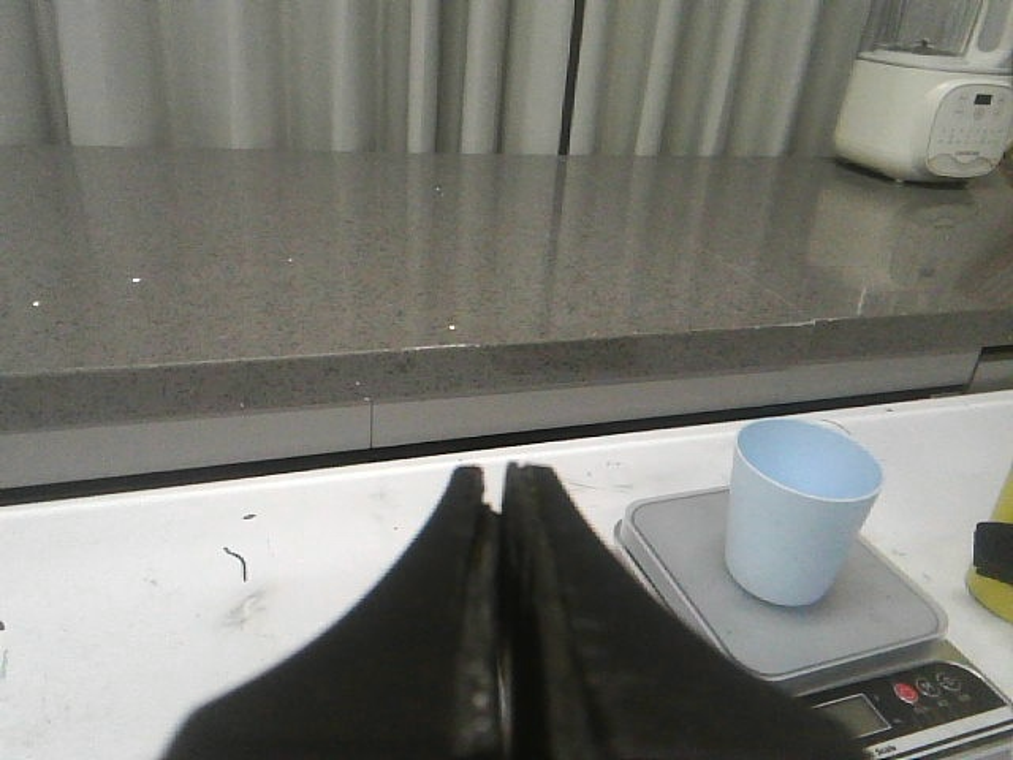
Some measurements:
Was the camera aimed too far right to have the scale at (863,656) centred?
No
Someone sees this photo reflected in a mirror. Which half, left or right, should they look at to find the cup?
Left
